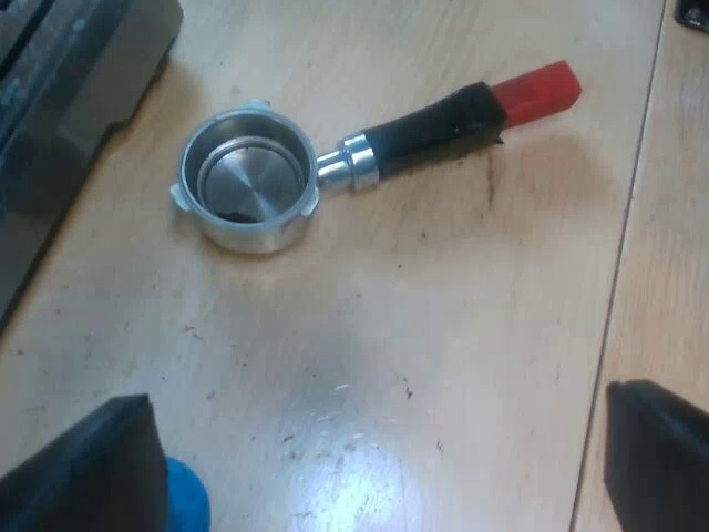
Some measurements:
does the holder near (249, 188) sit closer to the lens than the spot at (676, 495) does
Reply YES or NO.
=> NO.
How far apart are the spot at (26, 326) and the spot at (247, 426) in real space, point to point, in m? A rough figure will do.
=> The distance is about 0.11m.
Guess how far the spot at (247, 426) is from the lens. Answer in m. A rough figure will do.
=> The camera is 0.29m from the spot at (247, 426).
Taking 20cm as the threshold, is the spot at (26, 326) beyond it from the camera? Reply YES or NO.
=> YES.
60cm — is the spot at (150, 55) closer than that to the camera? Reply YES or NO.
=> YES.
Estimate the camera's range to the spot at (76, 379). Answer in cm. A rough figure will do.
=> The camera is 29cm from the spot at (76, 379).
